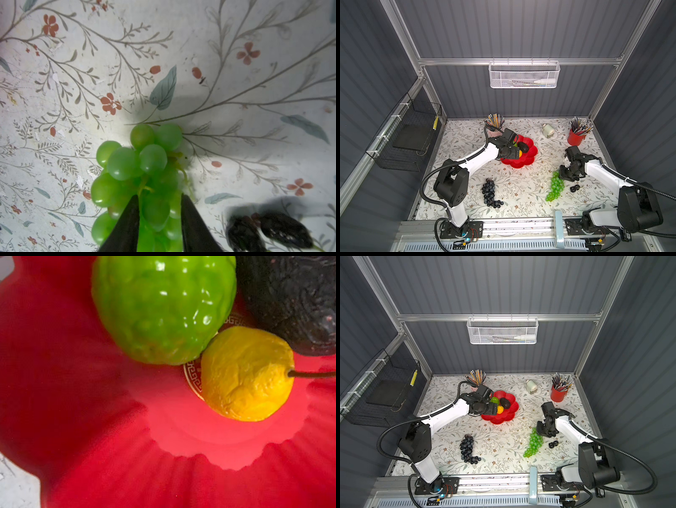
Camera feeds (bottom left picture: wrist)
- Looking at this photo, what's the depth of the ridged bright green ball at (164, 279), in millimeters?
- 115 mm
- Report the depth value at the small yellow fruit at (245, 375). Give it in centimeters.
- 14 cm
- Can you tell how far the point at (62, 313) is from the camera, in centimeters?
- 16 cm
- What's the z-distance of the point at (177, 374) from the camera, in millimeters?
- 186 mm
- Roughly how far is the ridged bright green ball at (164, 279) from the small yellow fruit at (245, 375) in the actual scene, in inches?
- 2 in
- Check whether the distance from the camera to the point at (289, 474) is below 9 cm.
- no
